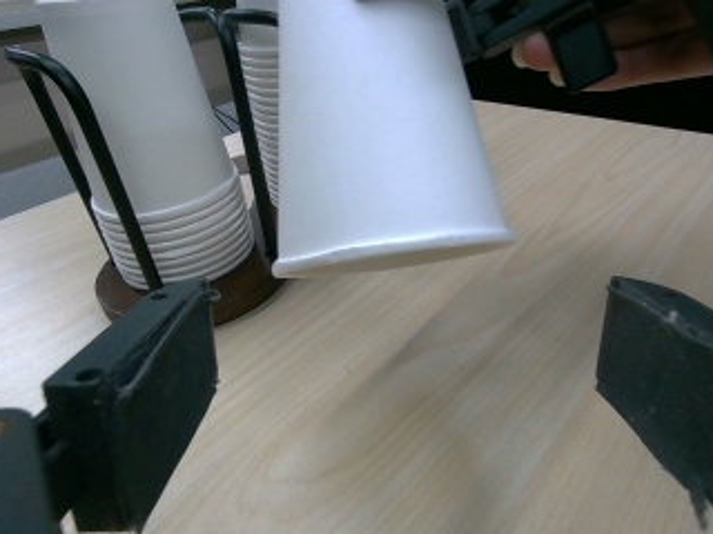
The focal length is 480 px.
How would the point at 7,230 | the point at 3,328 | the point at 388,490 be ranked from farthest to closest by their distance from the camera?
the point at 7,230 → the point at 3,328 → the point at 388,490

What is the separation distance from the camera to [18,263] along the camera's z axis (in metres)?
0.31

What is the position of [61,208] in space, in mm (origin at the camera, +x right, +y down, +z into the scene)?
(-230, -46, 379)

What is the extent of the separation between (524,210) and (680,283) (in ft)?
0.33

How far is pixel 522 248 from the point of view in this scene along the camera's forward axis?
0.27m

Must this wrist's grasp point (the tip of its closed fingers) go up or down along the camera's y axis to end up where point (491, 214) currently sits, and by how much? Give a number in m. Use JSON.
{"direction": "up", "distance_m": 0.021}

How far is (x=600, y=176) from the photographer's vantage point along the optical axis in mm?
341

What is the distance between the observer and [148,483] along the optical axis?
0.07m

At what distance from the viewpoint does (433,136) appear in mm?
133

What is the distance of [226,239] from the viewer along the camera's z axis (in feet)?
0.82

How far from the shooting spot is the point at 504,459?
165 millimetres

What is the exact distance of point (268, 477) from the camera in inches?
6.65

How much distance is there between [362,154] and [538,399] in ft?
0.40

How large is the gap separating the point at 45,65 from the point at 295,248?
0.397 feet

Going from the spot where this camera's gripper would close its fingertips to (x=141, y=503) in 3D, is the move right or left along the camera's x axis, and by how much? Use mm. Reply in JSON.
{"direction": "left", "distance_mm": 44}

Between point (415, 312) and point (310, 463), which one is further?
point (415, 312)

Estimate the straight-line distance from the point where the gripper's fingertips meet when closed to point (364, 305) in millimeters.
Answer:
131

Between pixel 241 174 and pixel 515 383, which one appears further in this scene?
pixel 241 174

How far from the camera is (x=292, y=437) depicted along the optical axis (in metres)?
0.18

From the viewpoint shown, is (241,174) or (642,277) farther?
(241,174)

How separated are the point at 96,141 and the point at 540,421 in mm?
198

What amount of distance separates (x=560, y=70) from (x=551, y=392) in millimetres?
123

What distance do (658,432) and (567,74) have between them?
0.14 metres

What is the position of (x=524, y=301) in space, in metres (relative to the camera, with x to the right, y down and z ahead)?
(0.083, 0.017, 0.235)

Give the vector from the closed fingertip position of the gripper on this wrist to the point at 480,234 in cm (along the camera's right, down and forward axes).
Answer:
(2.0, -1.5, 1.9)

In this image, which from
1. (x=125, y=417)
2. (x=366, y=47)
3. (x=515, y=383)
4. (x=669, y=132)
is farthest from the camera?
(x=669, y=132)

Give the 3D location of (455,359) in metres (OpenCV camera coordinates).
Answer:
(0.043, 0.040, 0.207)
